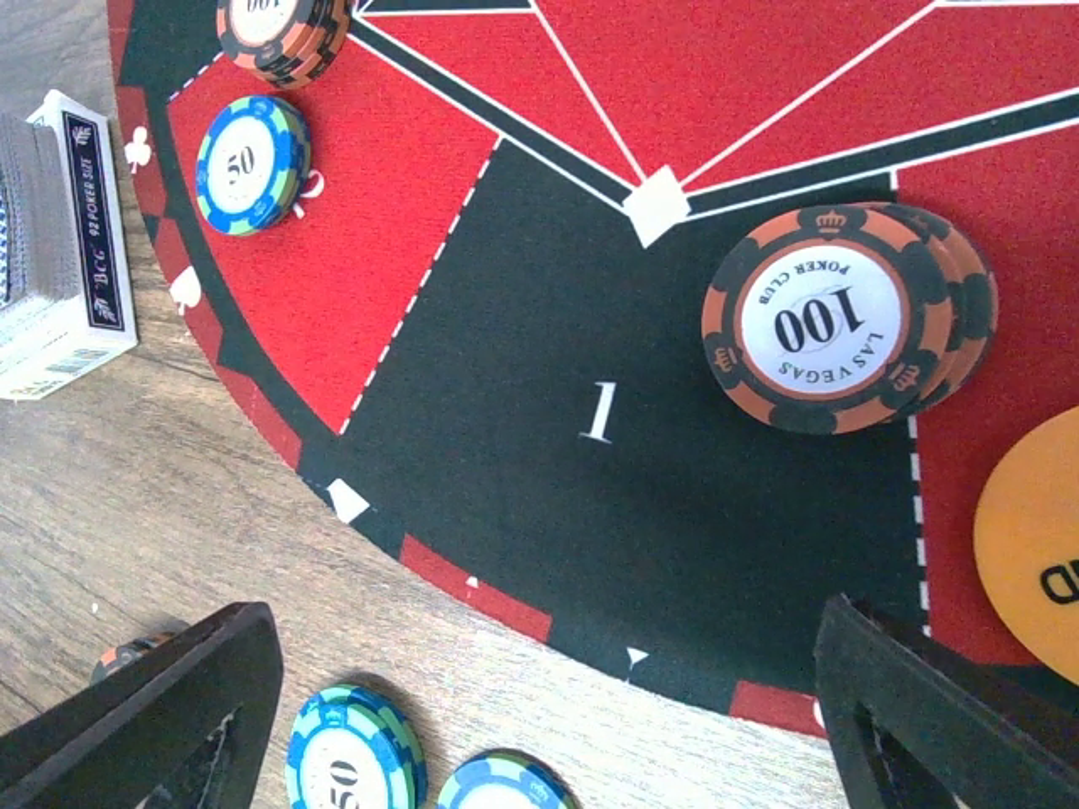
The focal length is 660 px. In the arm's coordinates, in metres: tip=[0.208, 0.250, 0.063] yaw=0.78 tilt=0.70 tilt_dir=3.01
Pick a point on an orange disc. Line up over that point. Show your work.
Orange disc: at (1029, 506)
Spot straight below the gripper: (652, 588)
Gap right in the picture ≈ 0.065 m
Gap up in the picture ≈ 0.019 m
Picture right, in the arm's axes = (cos(yaw), sin(yaw)) = (cos(0.78), sin(0.78)) = (0.711, 0.703)
Picture up, in the arm's axes = (-sin(yaw), cos(yaw)) = (-0.703, 0.711)
Move = gap right * picture right + gap up * picture up = 0.065 * (0.711, 0.703) + 0.019 * (-0.703, 0.711) = (0.033, 0.059) m
New position = tip + move = (0.208, 0.250) + (0.033, 0.059) = (0.241, 0.309) m
Length of the move = sqrt(0.033^2 + 0.059^2) = 0.068 m
Lined up before the move (within 0.02 m)? 0.068 >= 0.02, so no
